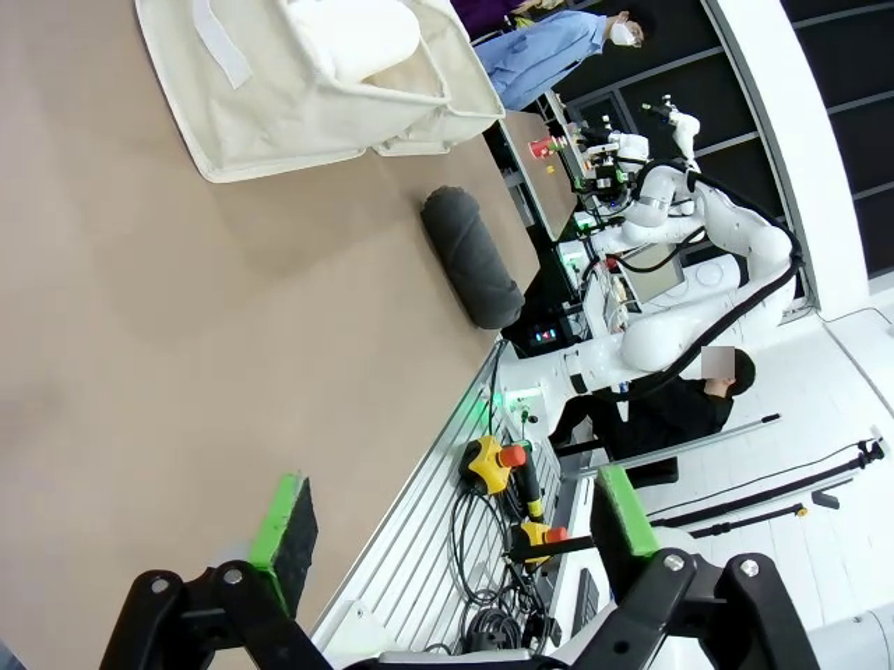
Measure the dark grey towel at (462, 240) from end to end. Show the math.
Real span ≈ 21.0 cm
Endpoints: (438, 191), (505, 326)
Span in the image = sqrt((505 - 438)^2 + (326 - 191)^2) = 151 px
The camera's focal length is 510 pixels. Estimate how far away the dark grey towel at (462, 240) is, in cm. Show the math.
Distance from the camera = focal length * real span / span in the image = 510 * 21.0 / 151 = 70.9 cm
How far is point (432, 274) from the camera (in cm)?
66.4
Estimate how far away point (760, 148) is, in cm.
359.0
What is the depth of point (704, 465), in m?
2.96
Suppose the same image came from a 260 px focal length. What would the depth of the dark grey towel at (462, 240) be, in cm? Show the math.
Distance from the camera = focal length * real span / span in the image = 260 * 21.0 / 151 = 36.2 cm
